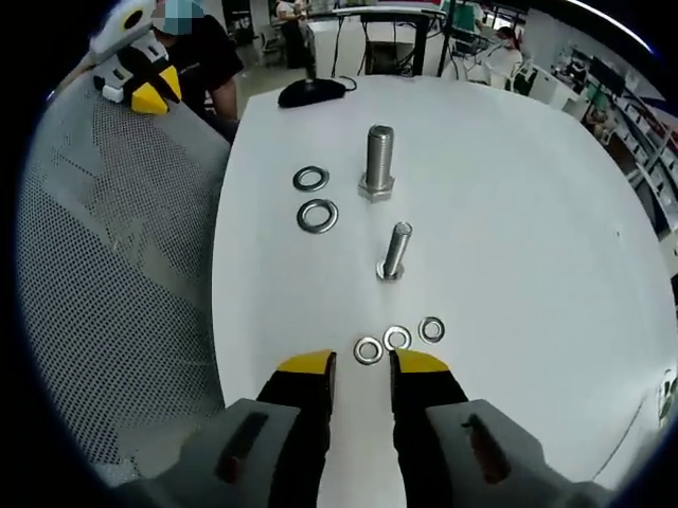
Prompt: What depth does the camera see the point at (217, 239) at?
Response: 18.2 cm.

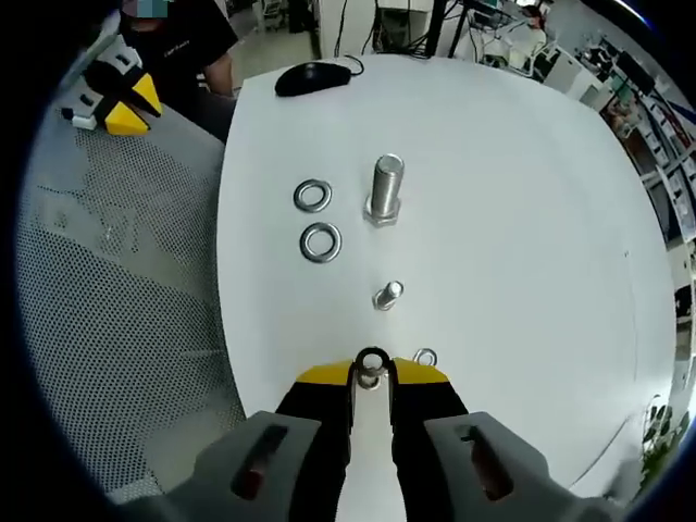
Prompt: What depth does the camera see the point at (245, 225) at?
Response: 19.7 cm.

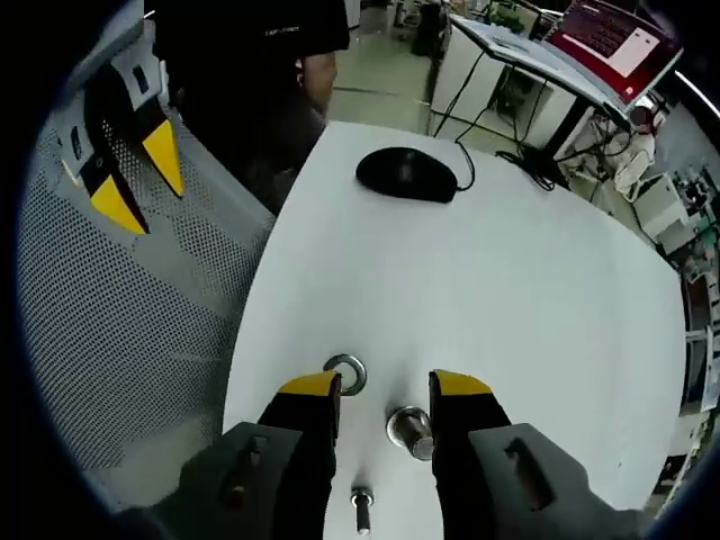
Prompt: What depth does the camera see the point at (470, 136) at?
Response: 144.4 cm.

